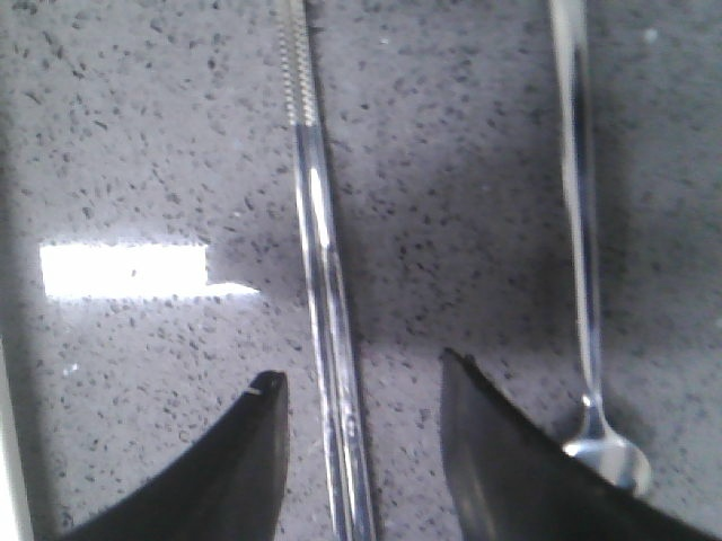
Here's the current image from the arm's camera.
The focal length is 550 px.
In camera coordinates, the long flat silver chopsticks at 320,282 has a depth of 0.16 meters.
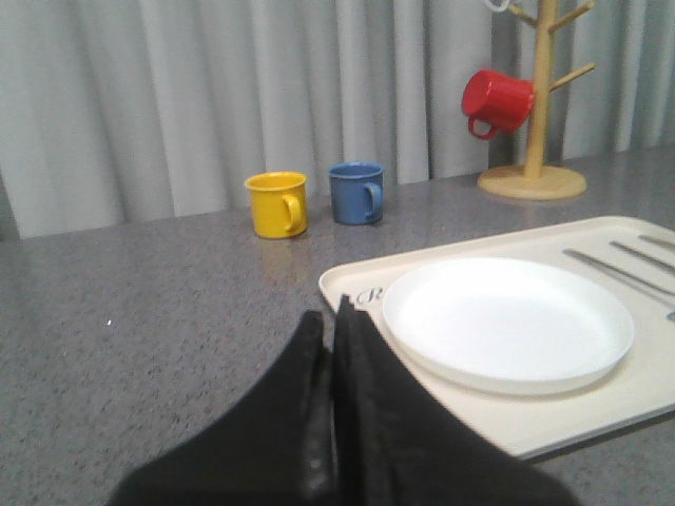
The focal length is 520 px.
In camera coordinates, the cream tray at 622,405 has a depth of 0.33 meters.
